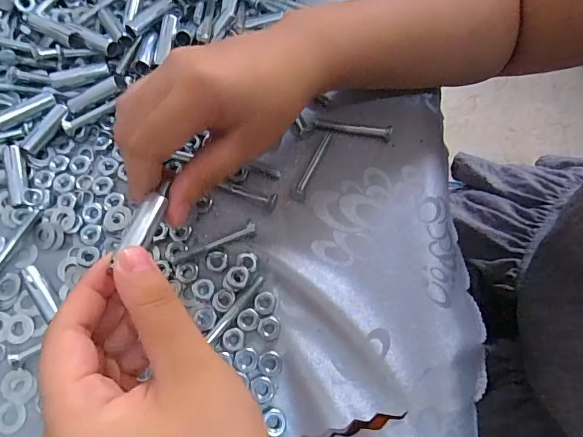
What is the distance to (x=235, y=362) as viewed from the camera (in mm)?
229

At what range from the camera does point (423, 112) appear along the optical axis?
0.307 metres

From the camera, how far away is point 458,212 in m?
0.420

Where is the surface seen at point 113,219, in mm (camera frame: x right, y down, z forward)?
(-113, 1, 253)

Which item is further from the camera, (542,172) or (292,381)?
(542,172)

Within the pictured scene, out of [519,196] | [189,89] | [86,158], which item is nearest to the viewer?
[189,89]

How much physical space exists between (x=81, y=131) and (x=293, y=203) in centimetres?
15.5

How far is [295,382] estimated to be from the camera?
0.228 m

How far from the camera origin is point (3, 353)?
0.740ft

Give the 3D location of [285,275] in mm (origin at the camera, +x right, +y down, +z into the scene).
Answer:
(-4, 35, 252)

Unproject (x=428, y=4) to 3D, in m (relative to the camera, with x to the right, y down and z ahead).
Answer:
(0.086, -0.135, 0.260)

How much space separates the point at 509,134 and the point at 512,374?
1051mm

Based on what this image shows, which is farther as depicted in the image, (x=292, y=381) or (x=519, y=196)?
(x=519, y=196)

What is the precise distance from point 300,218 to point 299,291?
0.160 ft

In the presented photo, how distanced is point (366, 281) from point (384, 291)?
12 millimetres

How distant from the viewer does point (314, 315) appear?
244 millimetres

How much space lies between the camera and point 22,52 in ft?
0.920

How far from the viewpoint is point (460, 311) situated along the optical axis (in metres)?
0.259

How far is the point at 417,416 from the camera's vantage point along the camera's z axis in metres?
0.228

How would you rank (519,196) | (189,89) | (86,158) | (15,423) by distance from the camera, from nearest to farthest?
(189,89), (15,423), (86,158), (519,196)

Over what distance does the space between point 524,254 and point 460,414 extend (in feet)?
0.684

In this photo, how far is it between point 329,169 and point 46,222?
0.188m

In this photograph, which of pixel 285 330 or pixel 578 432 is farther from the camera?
pixel 578 432
